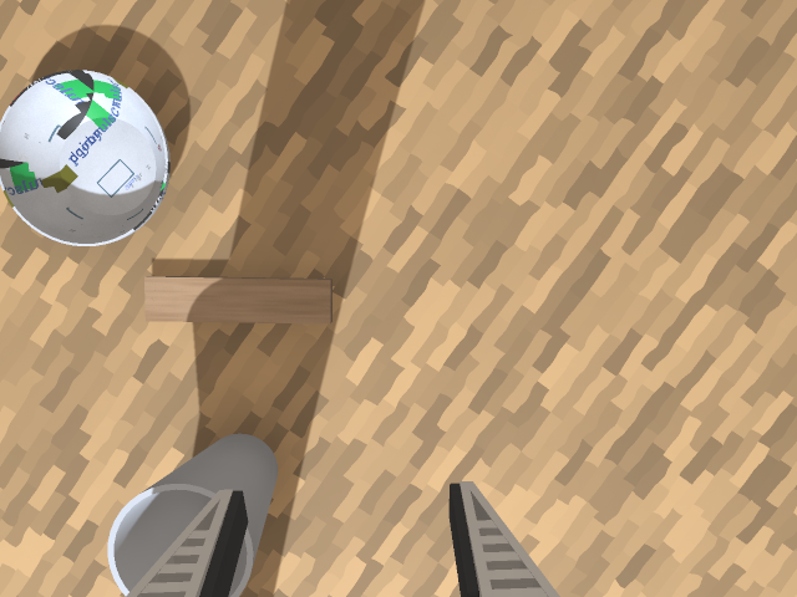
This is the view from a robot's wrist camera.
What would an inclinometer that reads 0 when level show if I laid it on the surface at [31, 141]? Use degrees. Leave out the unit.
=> 54
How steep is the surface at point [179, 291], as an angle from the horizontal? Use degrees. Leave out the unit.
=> 0
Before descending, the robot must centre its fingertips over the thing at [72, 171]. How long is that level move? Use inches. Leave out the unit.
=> 7.9
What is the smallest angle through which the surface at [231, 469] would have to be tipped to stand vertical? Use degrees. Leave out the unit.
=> 6
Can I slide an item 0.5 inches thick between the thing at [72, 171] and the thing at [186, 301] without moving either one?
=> yes
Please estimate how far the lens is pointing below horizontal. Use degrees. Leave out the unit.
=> 85
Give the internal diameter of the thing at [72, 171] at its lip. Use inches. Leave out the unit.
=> 3.7
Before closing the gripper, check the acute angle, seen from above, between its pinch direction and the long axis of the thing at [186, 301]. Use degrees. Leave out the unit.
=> 2
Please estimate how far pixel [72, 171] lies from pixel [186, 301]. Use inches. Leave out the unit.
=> 4.2
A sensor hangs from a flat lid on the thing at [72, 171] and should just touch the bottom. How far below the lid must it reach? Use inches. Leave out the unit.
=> 1.1
